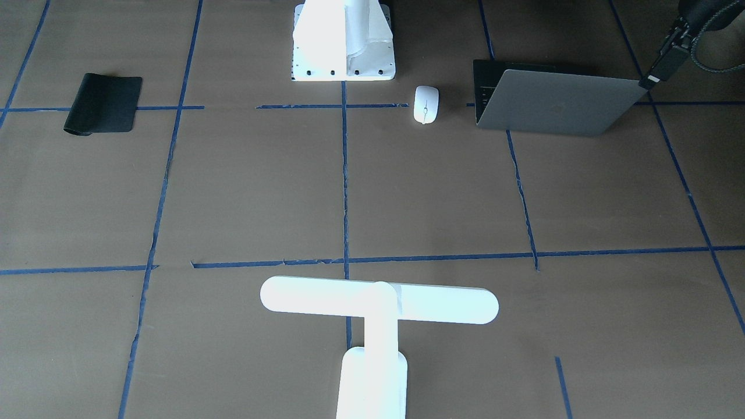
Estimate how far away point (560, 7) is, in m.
1.180
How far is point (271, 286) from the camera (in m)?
0.462
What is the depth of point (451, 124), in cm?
98.9
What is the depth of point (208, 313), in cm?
78.1
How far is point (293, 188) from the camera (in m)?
0.899
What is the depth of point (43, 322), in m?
0.759
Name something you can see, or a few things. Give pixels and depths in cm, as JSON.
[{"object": "black mouse pad", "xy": [123, 92], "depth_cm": 98.3}, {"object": "white computer mouse", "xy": [425, 110], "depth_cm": 97.3}, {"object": "white desk lamp", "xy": [373, 377], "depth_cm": 42.5}]
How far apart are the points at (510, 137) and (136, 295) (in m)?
0.889
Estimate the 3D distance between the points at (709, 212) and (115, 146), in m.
1.372
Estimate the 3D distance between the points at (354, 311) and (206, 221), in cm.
52.2
